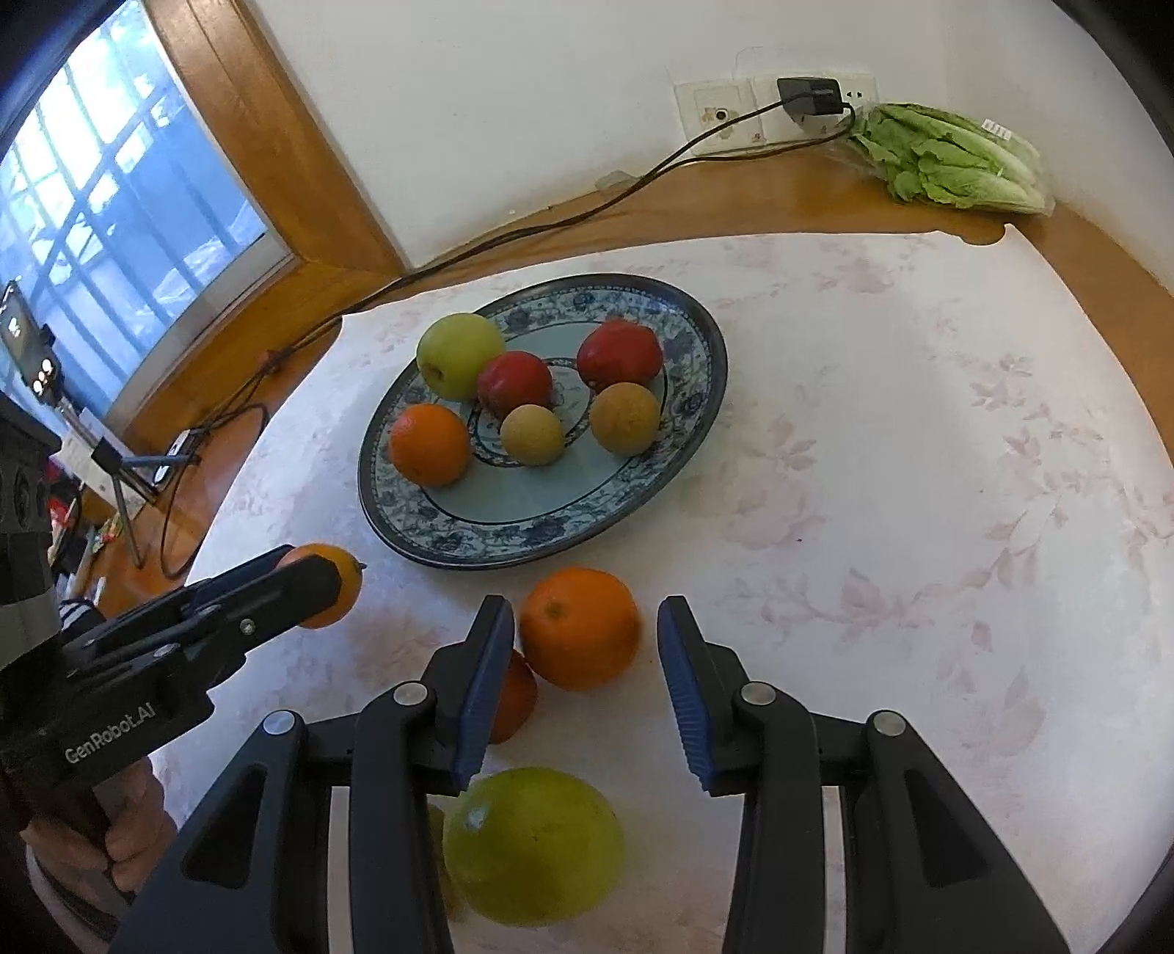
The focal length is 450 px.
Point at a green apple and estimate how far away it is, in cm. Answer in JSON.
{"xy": [462, 343], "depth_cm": 19.3}
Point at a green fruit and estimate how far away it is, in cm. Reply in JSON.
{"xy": [532, 839], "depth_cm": 7.4}
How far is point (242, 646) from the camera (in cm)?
9.9
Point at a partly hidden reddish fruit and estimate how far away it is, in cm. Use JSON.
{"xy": [621, 349], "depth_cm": 16.9}
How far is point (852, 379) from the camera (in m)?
0.162
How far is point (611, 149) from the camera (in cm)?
36.5
